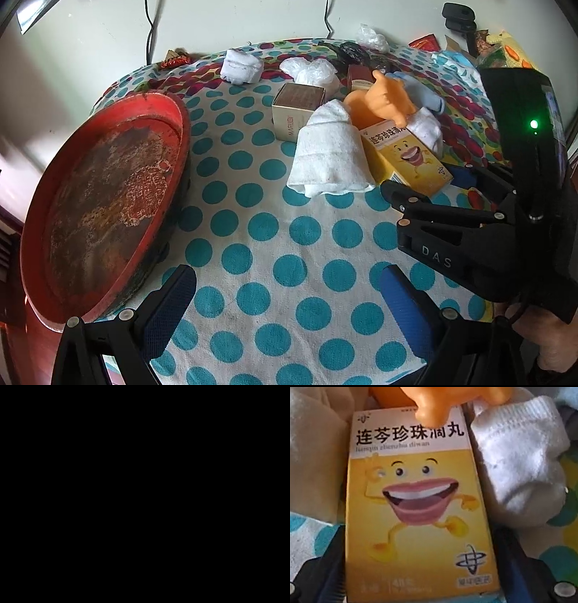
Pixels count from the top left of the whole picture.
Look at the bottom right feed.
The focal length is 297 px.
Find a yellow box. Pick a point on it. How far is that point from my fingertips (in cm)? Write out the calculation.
Where the fingertips would meet: pixel (425, 535), depth ≈ 12.9 cm
Yellow box: pixel (419, 505), depth ≈ 10.4 cm
Ahead = object depth - fingertip depth = 10.4 - 12.9 = -2.5 cm
Right of the fingertips ≈ -0.2 cm
Down from the fingertips ≈ -1.8 cm
Straight-line distance = sqrt(ahead^2 + right^2 + down^2) = sqrt((-2.5)^2 + (-0.2)^2 + (-1.8)^2) = 3.1 cm
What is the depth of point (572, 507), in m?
0.136
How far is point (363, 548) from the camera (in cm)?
9.4
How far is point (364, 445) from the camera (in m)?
0.121
